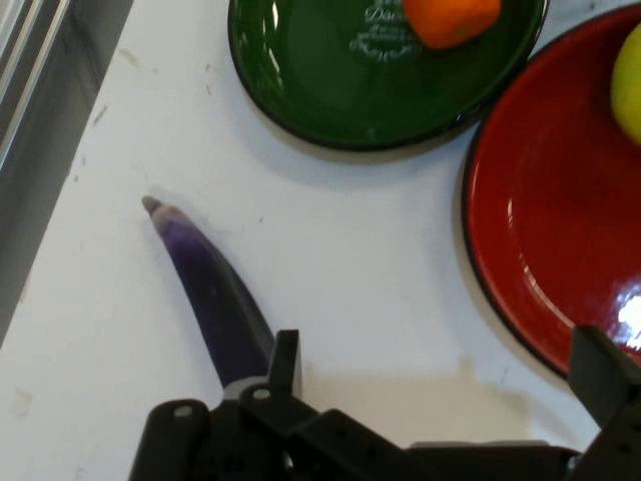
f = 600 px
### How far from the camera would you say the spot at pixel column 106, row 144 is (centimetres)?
Depth: 49.8cm.

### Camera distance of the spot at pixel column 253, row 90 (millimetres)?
The depth is 434mm.

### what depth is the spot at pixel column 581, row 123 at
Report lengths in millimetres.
Roughly 393mm.

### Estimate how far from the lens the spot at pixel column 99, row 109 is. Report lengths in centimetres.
The camera is 50.7cm from the spot at pixel column 99, row 109.

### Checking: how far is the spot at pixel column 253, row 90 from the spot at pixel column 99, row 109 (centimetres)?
15.4cm

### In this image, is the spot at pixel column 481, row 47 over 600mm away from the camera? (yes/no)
No.

